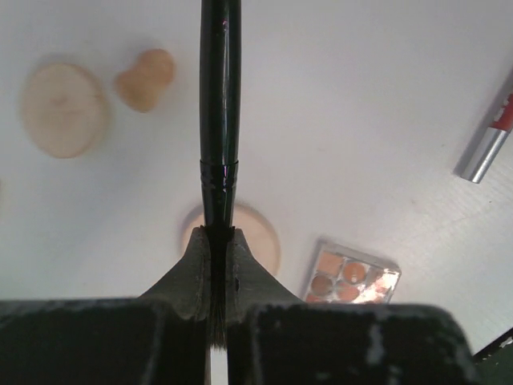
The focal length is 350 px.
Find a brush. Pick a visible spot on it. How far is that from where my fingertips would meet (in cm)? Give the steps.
Where the fingertips would meet: at (221, 234), depth ≈ 14.9 cm
Brush: at (221, 18), depth ≈ 9.8 cm
Ahead = object depth - fingertip depth = 9.8 - 14.9 = -5.1 cm
Right of the fingertips ≈ 0.1 cm
Down from the fingertips ≈ -6.8 cm
Total distance = √(ahead² + right² + down²) = √((-5.1)² + 0.1² + (-6.8)²) = 8.5 cm
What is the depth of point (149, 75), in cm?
27.3
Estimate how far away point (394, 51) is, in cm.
25.3
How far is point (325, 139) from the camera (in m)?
0.28
